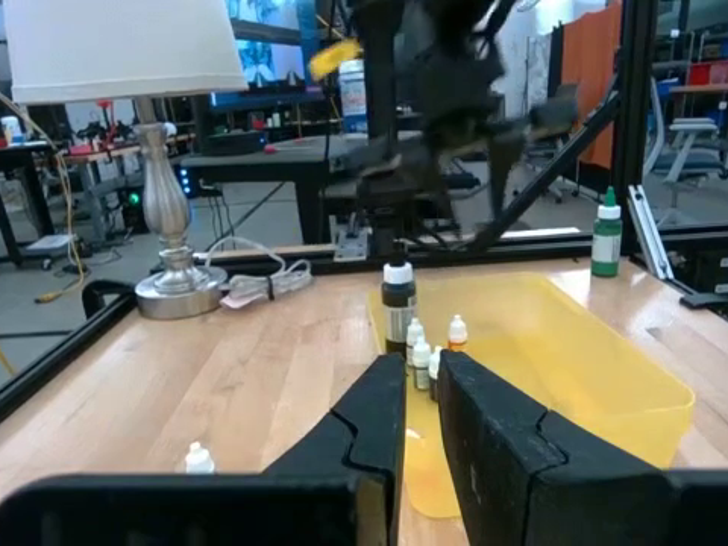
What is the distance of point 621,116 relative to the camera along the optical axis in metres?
0.667

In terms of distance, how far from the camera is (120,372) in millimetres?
522

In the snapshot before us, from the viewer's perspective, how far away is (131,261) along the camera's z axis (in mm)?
3556

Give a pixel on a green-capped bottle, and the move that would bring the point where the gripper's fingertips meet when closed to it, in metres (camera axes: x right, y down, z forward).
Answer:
(608, 235), offset (0.316, -0.070, 0.541)

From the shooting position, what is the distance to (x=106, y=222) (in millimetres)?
4143

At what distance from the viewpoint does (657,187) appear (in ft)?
11.833

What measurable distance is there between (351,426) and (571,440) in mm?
30

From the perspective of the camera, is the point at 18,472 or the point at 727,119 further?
the point at 727,119

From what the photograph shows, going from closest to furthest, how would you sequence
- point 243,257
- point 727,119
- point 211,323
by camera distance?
1. point 211,323
2. point 243,257
3. point 727,119

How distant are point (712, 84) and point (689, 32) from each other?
2.305 feet

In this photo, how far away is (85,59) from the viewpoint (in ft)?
1.678

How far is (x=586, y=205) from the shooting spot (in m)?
3.705

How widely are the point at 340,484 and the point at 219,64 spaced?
61.5 centimetres

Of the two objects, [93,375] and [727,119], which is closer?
[93,375]

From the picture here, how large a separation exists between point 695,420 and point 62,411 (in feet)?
1.790

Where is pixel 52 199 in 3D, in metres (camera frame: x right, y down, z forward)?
(-2.540, -0.599, 4.002)

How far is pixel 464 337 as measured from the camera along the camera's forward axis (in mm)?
466

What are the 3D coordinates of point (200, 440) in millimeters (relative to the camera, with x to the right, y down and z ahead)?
(-134, 137, 401)
